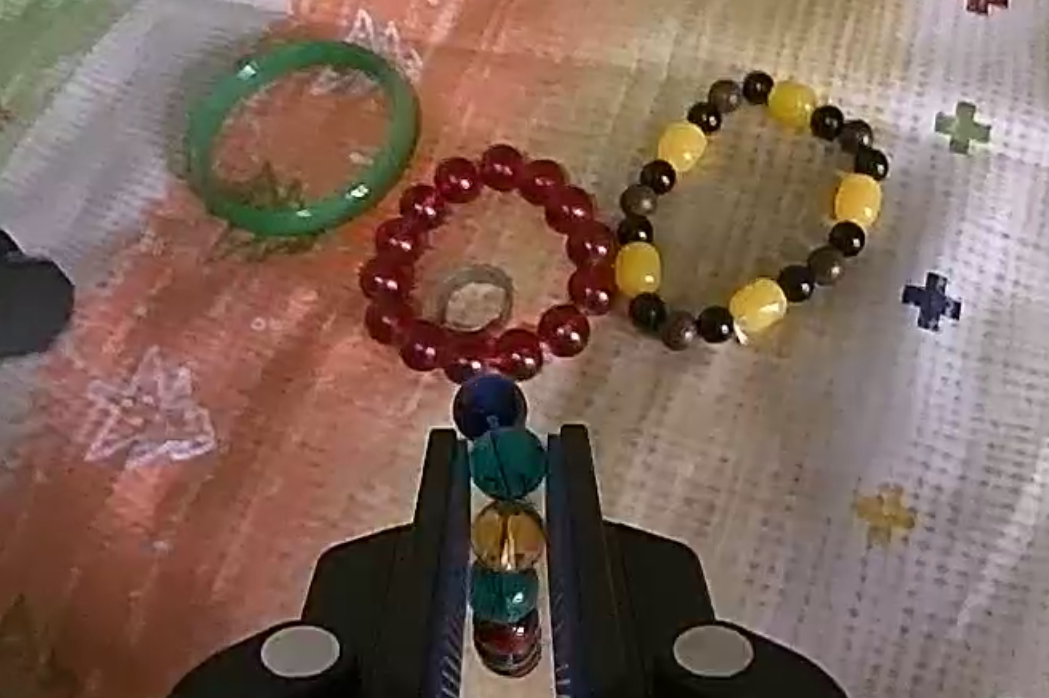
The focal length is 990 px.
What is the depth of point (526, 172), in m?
0.278
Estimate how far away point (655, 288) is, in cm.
25.2
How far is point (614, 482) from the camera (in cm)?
23.0
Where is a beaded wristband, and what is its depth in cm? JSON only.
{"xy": [751, 314], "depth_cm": 23.9}
